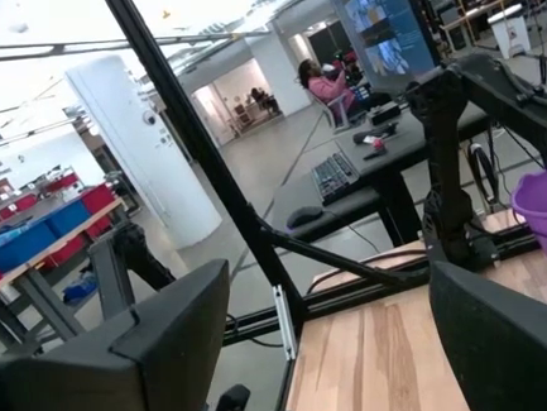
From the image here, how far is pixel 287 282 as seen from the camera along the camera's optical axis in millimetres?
884

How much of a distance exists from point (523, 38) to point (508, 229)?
539.0 centimetres

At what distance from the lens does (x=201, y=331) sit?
3.29 inches

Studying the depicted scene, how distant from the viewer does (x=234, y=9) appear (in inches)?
216.40

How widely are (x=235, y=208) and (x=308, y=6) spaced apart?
5.530 metres

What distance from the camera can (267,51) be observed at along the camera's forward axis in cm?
577.3

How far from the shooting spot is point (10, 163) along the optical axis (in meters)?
4.793

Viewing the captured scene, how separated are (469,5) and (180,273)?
16.002 ft

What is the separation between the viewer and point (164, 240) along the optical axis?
520.0 centimetres

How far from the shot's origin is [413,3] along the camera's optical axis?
883mm

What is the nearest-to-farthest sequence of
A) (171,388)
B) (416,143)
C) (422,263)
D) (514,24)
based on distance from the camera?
1. (171,388)
2. (422,263)
3. (416,143)
4. (514,24)

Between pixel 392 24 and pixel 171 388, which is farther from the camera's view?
pixel 392 24

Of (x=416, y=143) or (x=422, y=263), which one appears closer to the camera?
(x=422, y=263)

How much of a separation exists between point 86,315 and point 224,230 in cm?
168.1

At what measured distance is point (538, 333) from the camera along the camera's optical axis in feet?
0.212

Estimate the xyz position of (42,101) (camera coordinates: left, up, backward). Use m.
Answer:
(2.732, 1.226, -4.954)

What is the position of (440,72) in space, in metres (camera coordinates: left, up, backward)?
(-0.220, 0.175, -0.531)

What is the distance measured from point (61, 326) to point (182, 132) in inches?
122.51

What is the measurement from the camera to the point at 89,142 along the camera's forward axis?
17.312 feet

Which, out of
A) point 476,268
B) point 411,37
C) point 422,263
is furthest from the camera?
point 411,37

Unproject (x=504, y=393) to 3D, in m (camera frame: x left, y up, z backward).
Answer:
(-0.042, -0.035, -0.073)

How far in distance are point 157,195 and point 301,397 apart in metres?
4.199

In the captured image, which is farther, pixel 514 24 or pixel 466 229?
pixel 514 24
